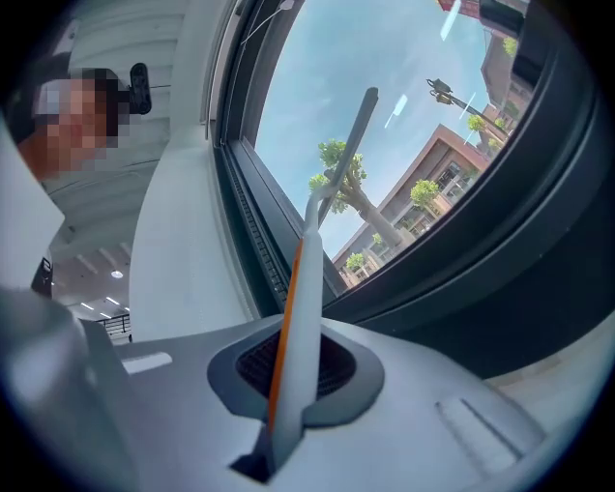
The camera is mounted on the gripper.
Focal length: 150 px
the surface at (173, 206) z distance from camera: 31.3 cm
the surface at (276, 281) vs the surface at (342, 340) closest: the surface at (342, 340)
distance to the surface at (264, 173) minus distance to the surface at (378, 282): 31.7 cm
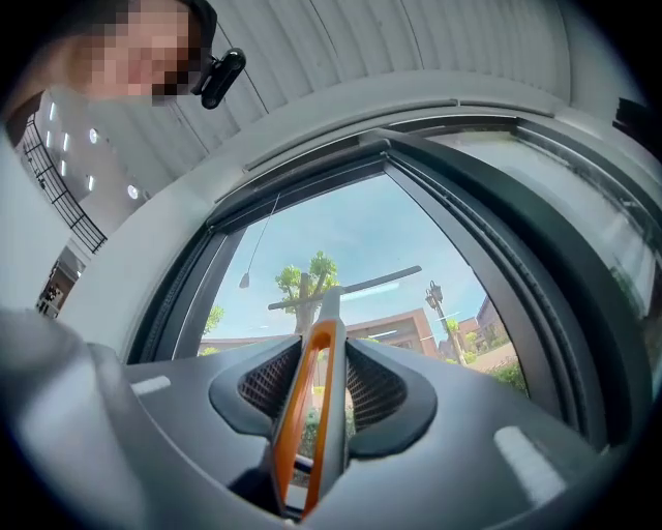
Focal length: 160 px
the surface at (205, 196) z distance from camera: 67.9 cm
the surface at (204, 266) vs the surface at (337, 342) closest: the surface at (337, 342)
distance to the surface at (205, 281) minus distance to the surface at (391, 175): 7.6 cm
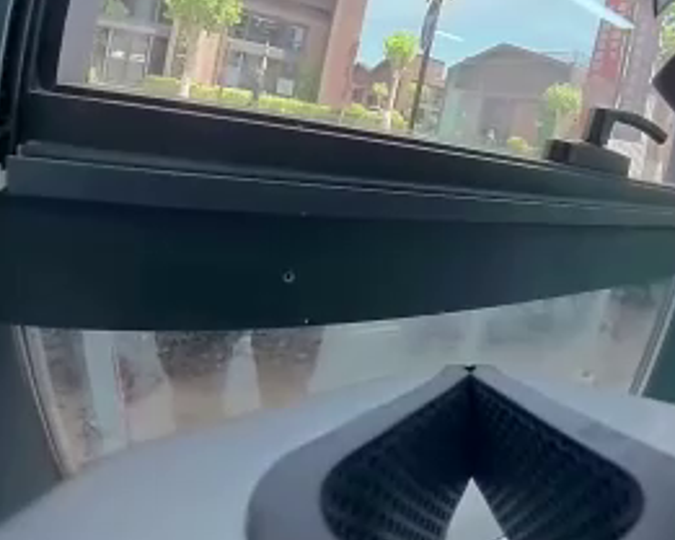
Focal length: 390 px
the surface at (184, 182) z distance from camera: 16.9 cm
the surface at (596, 125) vs the surface at (337, 311) closest: the surface at (337, 311)
